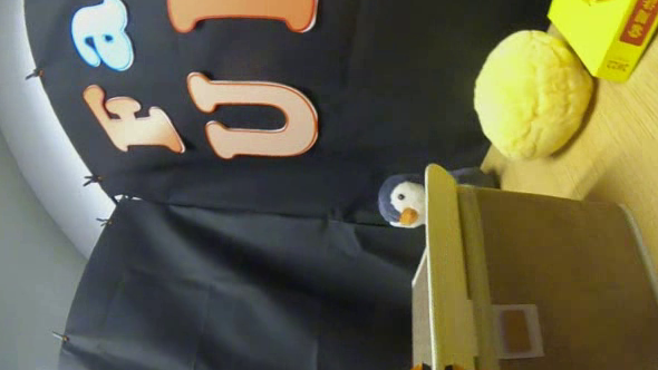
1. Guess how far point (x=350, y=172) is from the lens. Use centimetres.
around 94.3 centimetres
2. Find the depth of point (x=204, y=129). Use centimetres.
around 89.4 centimetres
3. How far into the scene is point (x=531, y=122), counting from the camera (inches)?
around 13.0 inches
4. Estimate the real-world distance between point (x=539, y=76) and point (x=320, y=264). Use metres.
around 0.895 metres
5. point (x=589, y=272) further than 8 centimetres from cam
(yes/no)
yes
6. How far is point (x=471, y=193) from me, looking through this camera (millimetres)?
around 242 millimetres
